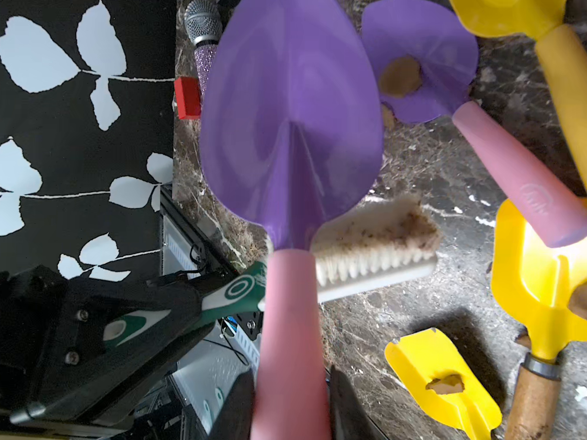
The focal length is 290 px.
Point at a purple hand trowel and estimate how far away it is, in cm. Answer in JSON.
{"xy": [410, 26], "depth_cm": 22.2}
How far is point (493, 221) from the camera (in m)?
0.213
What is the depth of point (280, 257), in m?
0.096
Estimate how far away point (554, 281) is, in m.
0.190
